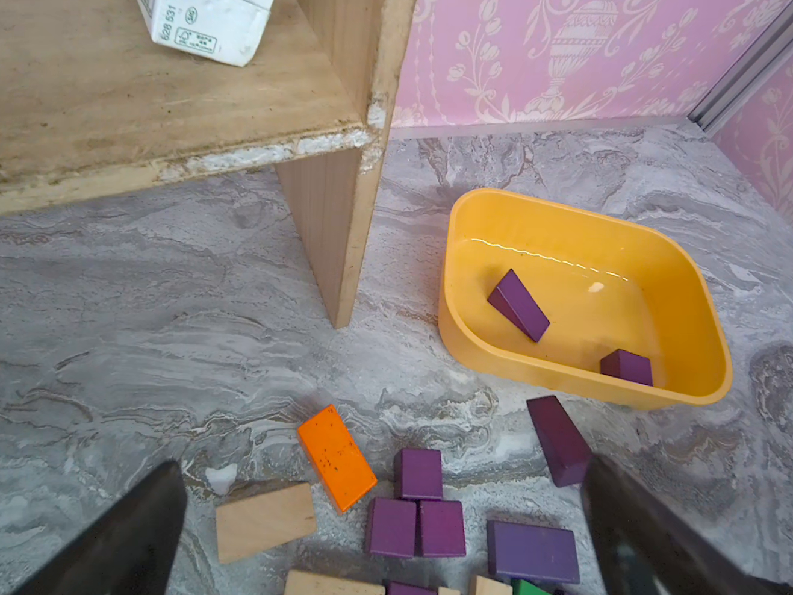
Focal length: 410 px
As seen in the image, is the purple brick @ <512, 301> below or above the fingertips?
Above
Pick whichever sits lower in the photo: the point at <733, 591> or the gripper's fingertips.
The point at <733, 591>
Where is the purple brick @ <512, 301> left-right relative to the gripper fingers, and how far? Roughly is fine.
12 centimetres right
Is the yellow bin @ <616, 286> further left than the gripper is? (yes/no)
No
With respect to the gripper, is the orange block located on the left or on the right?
Left
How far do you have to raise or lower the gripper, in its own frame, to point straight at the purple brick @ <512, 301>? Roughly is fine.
13 centimetres down
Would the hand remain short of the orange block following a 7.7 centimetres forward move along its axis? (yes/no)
Yes
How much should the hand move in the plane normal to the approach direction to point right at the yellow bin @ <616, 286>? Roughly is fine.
25 centimetres right / 15 centimetres down
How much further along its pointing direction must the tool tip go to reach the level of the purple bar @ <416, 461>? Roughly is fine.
13 centimetres
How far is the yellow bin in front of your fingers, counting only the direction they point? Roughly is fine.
31 centimetres
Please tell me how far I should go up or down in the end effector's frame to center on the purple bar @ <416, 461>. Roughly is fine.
17 centimetres down
